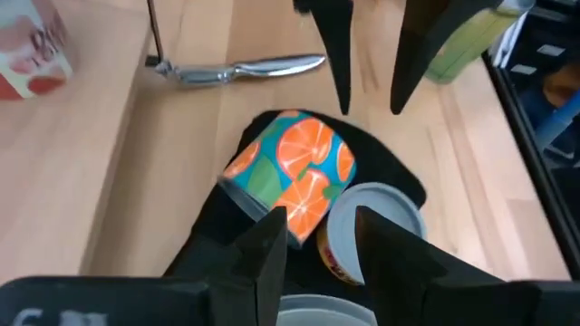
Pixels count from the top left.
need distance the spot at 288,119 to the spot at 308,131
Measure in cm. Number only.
1.5

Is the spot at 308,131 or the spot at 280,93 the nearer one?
spot at 308,131

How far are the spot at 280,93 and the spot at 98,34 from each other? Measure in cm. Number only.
14.5

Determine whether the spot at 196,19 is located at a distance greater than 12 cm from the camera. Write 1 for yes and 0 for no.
1

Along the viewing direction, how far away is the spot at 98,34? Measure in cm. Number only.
19.8

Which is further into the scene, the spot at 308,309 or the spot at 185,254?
spot at 185,254

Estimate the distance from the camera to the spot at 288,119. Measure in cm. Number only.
16.9

